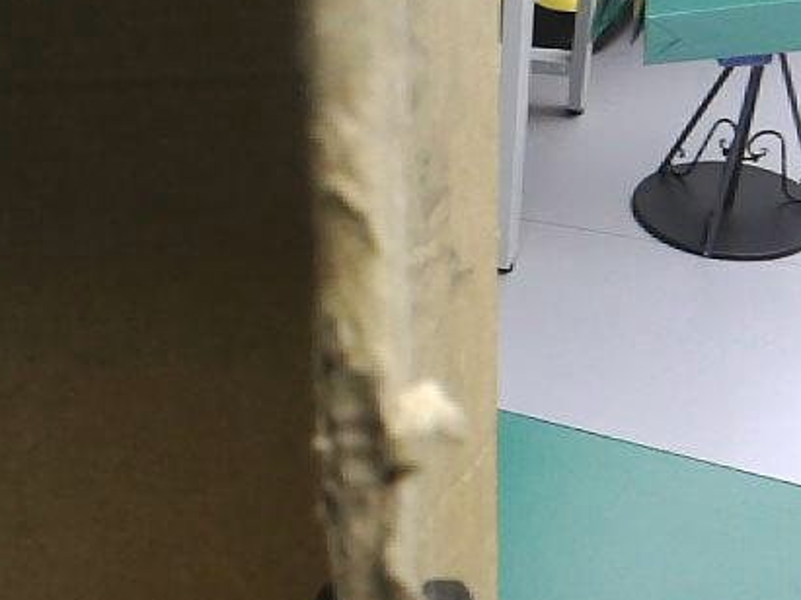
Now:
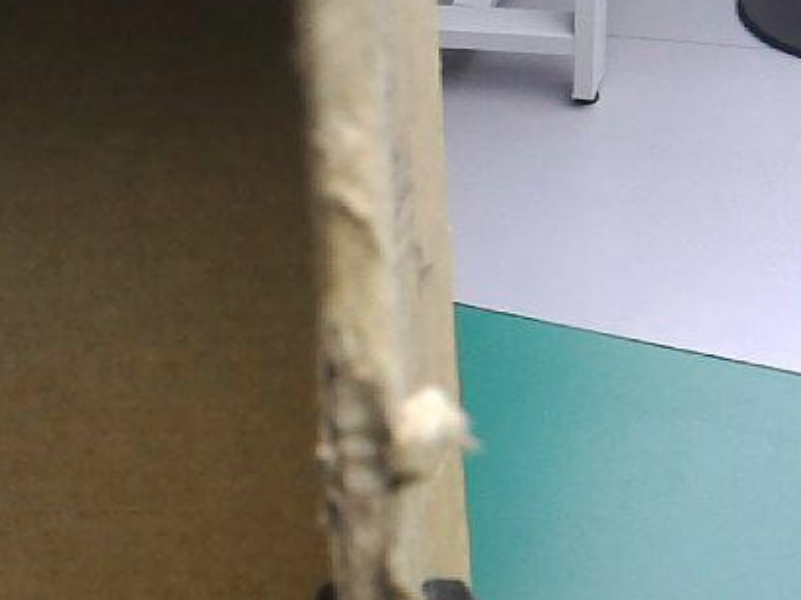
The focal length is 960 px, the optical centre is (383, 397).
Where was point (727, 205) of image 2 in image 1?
[618, 366]
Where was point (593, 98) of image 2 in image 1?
[509, 268]
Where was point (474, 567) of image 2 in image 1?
hidden
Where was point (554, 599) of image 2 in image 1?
hidden
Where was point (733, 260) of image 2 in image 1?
[622, 411]
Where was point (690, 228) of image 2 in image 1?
[586, 382]
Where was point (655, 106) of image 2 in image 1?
[560, 279]
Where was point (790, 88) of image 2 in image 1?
[673, 275]
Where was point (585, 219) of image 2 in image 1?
[497, 368]
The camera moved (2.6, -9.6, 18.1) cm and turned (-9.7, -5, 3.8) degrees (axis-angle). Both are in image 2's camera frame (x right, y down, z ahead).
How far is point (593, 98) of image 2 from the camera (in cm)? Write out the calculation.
In image 1: (509, 268)
Lens distortion: small
Corrected for the turn = (509, 268) rotated by (9.7, 5, -3.8) degrees = (587, 82)
Disparity in y = 82 - 98 = -16 px
Pixels from centre = 82 - 397 = -315 px
Depth = (focal length * move down - pixels from centre * move ahead) / disparity = (960 * (-9.6) - (-315) * 18.1) / (-16) = (-9216 - (-5701.5)) / (-16) = -3514.5 / (-16) = 219.7 cm
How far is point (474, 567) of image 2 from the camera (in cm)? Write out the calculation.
In image 1: hidden, so can't triangulate
Depth by eye ≈ 55.4 cm
